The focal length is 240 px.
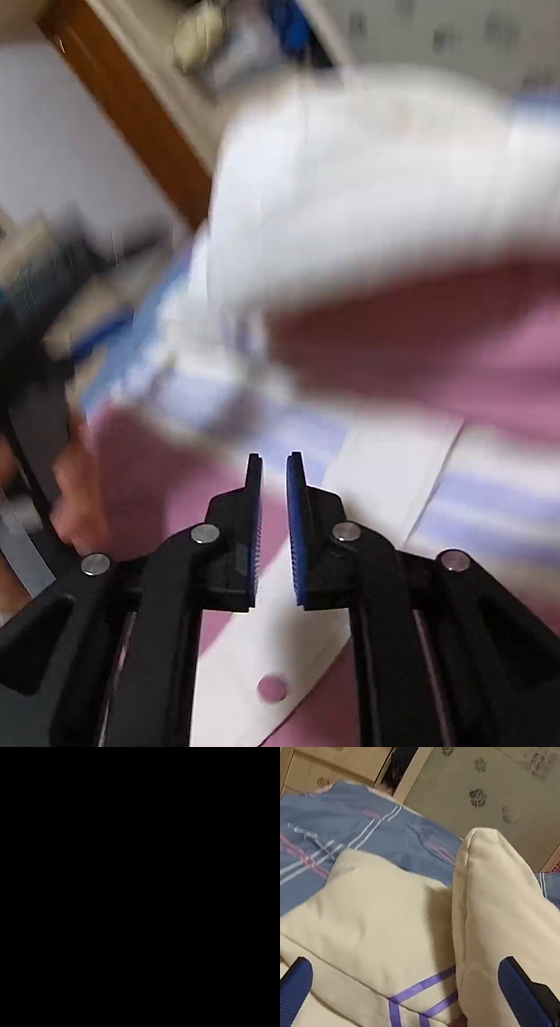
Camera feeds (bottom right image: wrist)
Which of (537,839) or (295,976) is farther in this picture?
(537,839)

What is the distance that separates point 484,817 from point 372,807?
0.544 metres

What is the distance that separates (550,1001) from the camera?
73mm

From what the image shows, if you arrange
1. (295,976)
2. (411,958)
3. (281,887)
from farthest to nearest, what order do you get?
(281,887) > (411,958) > (295,976)

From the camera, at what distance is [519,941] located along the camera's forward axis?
5.38 inches

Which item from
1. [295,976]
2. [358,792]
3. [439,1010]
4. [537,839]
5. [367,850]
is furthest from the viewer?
[537,839]

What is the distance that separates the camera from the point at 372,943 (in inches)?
6.77

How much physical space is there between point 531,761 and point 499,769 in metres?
0.156

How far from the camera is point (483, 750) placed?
836 millimetres

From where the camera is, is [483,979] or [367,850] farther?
[367,850]

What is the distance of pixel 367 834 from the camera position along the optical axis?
1.525ft

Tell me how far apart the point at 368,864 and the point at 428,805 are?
0.794 metres

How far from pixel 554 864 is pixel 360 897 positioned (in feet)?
3.709

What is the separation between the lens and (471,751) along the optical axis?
33.08 inches

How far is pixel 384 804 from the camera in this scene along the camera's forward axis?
0.704 m

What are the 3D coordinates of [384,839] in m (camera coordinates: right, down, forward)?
(-0.071, -0.097, 0.482)

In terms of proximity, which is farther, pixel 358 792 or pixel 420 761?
pixel 420 761

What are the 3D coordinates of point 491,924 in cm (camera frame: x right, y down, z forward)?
(4.5, 2.3, 14.5)

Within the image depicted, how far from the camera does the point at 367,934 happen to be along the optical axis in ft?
0.578

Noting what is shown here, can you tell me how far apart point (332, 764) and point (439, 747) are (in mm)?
469

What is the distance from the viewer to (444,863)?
56.0 cm

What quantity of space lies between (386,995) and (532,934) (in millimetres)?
103

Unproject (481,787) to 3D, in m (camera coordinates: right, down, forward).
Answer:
(0.255, -0.407, 0.915)
